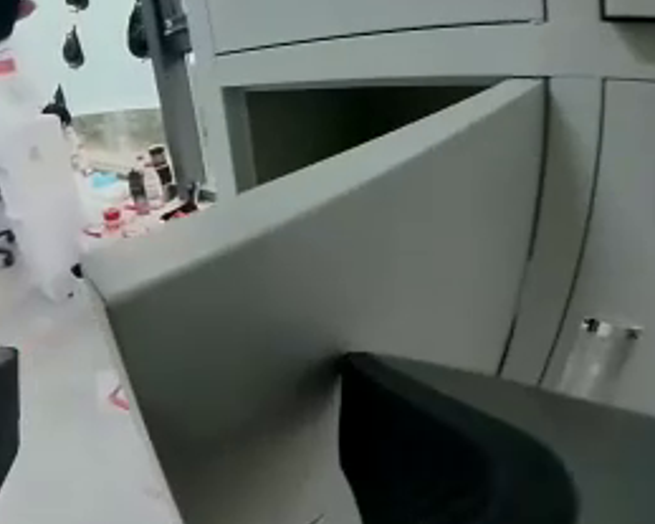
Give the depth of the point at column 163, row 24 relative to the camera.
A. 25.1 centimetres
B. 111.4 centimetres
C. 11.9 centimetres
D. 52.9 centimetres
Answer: B
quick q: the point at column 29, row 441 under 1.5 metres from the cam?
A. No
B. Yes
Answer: B
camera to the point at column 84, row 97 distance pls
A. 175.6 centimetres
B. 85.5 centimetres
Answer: A
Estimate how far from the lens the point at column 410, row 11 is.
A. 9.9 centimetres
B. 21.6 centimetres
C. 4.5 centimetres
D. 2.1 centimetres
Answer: B
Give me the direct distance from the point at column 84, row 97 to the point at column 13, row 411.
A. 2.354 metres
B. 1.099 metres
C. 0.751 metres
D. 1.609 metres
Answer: A
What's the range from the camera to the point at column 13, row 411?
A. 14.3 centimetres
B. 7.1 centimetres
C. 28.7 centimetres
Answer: B
